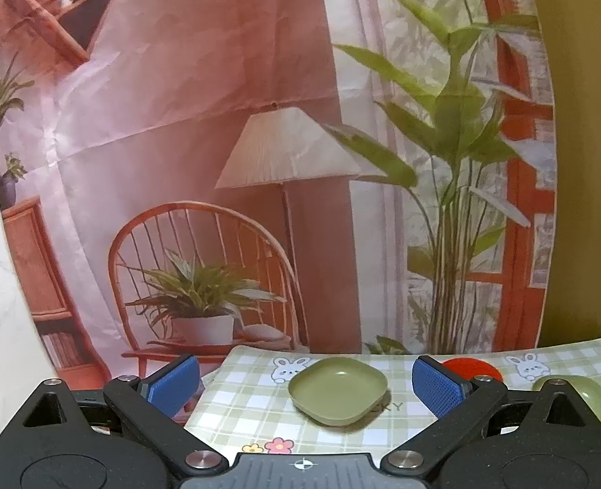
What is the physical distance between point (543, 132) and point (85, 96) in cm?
81.7

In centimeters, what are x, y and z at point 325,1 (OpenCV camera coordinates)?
(3.7, -38.2, 44.0)

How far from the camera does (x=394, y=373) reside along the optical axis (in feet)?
1.820

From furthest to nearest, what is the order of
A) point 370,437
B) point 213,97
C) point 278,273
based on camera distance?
1. point 278,273
2. point 213,97
3. point 370,437

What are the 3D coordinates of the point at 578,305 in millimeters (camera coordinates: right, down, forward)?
(564, 113, 521)

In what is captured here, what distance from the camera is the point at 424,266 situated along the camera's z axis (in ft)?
1.896

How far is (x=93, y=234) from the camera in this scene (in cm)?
60.7

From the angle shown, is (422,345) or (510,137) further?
(422,345)

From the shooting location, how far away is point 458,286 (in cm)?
57.8

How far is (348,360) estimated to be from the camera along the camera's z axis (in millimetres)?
568

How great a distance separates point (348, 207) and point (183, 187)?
0.280m

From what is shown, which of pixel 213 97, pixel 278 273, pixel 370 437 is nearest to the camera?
pixel 370 437

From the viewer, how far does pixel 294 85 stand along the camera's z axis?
493mm

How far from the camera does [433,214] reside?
540mm

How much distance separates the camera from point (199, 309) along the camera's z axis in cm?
67.5

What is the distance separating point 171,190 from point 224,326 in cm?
29.7

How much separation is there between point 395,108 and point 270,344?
515 mm

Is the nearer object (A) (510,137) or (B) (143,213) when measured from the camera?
(A) (510,137)

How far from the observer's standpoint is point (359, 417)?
0.437 m

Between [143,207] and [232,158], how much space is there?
0.193 meters

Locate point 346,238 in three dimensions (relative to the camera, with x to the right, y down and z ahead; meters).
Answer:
(0.078, -0.011, 0.579)

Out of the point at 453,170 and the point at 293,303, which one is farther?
the point at 293,303

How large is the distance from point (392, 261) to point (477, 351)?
27.3 cm
